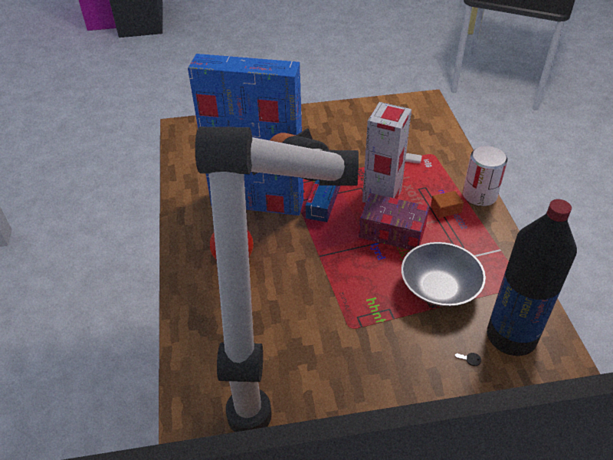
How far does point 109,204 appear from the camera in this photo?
2453mm

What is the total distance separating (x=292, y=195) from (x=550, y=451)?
0.754 metres

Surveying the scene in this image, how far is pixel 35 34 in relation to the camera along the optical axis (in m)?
3.430

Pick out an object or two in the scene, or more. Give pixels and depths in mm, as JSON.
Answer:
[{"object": "bowl", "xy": [443, 274], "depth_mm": 1191}]

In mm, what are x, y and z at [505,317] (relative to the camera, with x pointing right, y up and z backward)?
(326, -144, -1019)

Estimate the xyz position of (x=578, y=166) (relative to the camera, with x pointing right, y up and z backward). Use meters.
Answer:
(1.120, 0.261, -2.566)

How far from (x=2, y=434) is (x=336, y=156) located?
1438 mm

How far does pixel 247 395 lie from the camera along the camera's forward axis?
0.911 m

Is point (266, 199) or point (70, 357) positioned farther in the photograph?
point (70, 357)

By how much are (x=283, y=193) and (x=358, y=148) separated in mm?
287

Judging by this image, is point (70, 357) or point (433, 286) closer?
point (433, 286)

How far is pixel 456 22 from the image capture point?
3443 mm

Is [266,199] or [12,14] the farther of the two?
[12,14]

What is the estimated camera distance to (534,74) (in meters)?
3.059

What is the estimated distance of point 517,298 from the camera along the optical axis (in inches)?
38.31

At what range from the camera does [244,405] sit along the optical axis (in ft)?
3.050

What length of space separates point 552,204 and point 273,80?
50.8cm

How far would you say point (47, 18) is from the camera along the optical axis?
3561 millimetres
